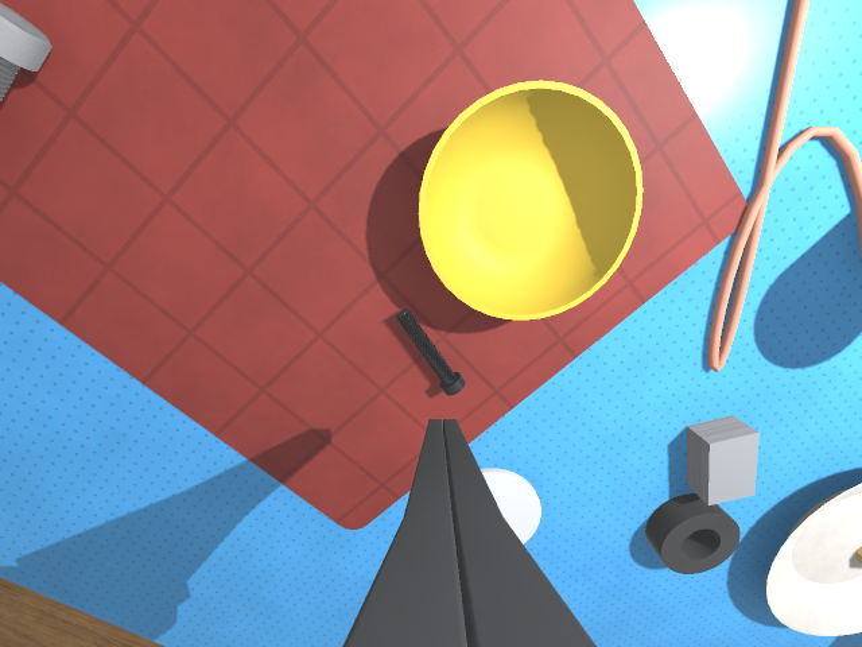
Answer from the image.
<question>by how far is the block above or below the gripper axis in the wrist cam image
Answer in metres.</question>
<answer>down: 0.073</answer>
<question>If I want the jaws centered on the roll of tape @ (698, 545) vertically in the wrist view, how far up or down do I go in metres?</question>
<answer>down: 0.166</answer>
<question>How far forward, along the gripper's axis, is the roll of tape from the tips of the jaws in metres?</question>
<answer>0.073</answer>
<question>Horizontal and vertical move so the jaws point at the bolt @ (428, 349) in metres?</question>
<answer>left: 0.005; up: 0.012</answer>
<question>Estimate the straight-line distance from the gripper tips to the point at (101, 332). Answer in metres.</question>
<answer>0.215</answer>
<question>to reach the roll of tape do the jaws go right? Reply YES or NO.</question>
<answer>YES</answer>
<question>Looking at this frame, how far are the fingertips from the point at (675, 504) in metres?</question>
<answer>0.240</answer>
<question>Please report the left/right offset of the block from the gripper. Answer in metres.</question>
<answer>right: 0.200</answer>
